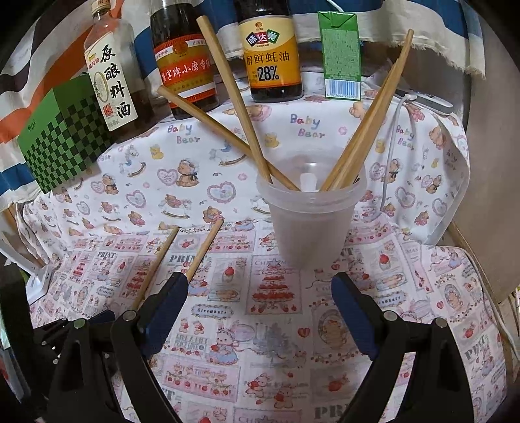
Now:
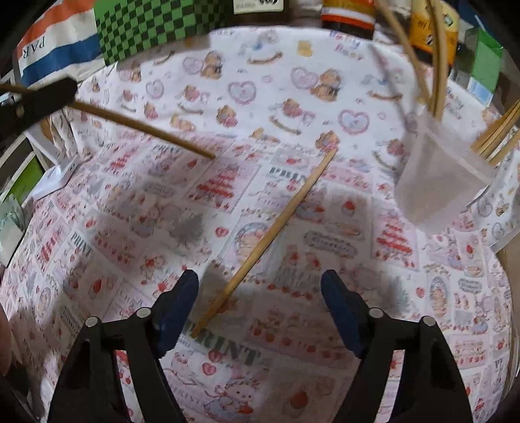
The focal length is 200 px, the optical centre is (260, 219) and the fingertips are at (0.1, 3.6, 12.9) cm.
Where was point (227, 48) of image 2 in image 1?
[112, 170]
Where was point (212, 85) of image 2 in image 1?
[116, 198]
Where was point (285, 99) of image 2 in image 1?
[165, 195]
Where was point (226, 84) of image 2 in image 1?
[124, 196]
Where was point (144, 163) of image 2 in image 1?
[93, 270]
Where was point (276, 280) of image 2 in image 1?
[175, 344]
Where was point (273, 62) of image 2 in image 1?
[143, 171]
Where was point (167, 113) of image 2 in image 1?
[98, 224]
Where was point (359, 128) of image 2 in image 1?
[229, 195]
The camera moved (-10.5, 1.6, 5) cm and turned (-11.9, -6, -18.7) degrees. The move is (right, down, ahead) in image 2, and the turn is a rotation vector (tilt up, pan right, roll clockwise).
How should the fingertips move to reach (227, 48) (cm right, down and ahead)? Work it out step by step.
In image 1: (112, 170)
Lens distortion: too large to triangulate
Estimated depth ~ 15.4 cm
Right of the camera ~ -3.6 cm
Down from the camera ~ -18.3 cm
From the fingertips = (right, down, depth) - fingertips = (-3.6, -18.3, 15.4) - (0.1, 3.6, 12.9) = (-3.7, -21.9, 2.5) cm
Between the fingers? no
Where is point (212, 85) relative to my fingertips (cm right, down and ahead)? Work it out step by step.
In image 1: (116, 198)
Lens distortion: too large to triangulate
Estimated depth ~ 19.7 cm
Right of the camera ~ -5.9 cm
Down from the camera ~ -16.2 cm
From the fingertips = (right, down, depth) - fingertips = (-5.9, -16.2, 19.7) - (0.1, 3.6, 12.9) = (-6.0, -19.8, 6.8) cm
Between the fingers? no
